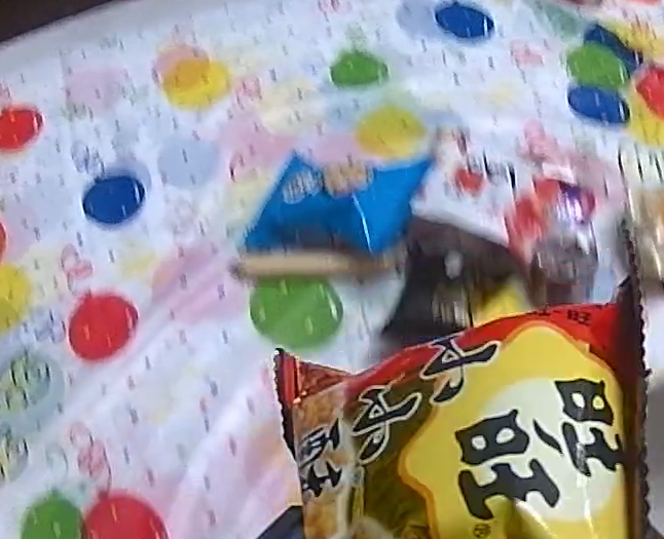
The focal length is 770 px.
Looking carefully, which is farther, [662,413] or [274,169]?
[274,169]

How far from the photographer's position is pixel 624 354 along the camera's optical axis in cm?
13.7

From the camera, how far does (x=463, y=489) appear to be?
121 millimetres

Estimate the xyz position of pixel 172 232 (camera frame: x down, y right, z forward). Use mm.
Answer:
(-21, -90, 424)

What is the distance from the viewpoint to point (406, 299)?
36.0cm

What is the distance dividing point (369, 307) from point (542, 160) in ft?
0.485

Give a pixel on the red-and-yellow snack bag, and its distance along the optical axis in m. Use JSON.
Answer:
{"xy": [484, 499], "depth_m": 0.118}

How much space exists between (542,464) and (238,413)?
25.3cm

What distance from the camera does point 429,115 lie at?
0.473 meters

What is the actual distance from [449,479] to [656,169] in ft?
1.243

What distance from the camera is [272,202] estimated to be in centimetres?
40.7

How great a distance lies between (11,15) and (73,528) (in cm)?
181.8

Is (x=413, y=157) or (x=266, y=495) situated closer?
(x=266, y=495)

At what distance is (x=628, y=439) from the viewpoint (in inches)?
4.96

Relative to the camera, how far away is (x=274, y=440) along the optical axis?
348 millimetres

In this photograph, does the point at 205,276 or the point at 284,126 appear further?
the point at 284,126

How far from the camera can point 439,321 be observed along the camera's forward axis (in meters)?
0.349

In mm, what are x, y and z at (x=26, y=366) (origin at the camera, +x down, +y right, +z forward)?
(46, -161, 377)
